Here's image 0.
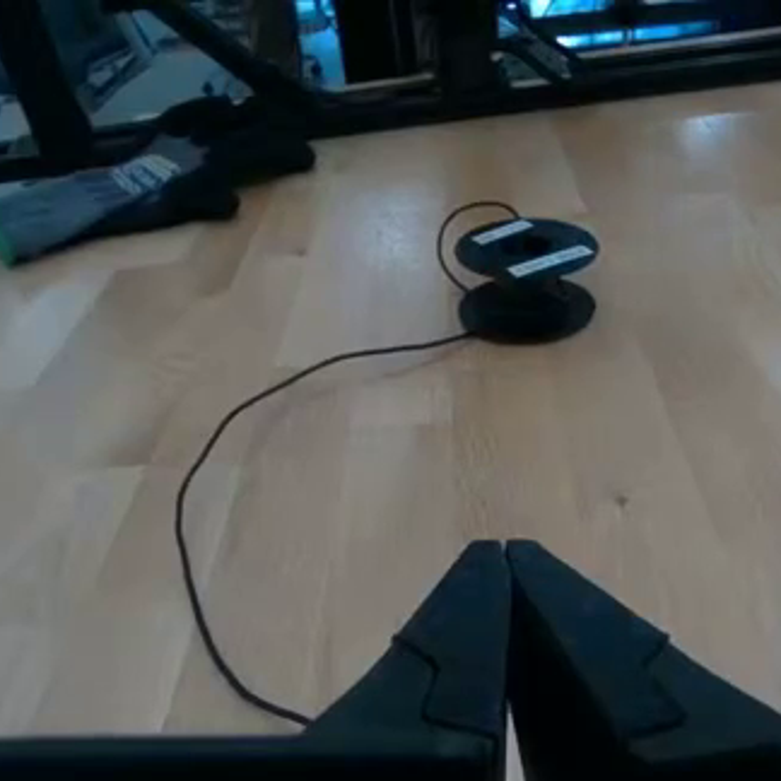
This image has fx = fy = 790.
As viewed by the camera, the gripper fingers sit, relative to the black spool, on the left.
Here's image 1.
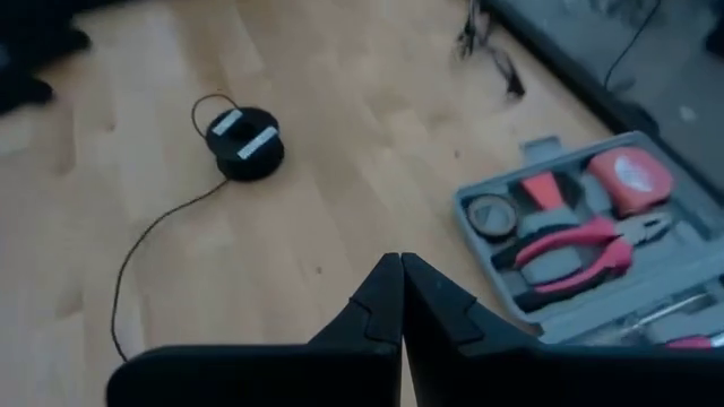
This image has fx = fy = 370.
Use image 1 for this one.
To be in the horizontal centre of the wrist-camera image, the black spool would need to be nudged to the right.
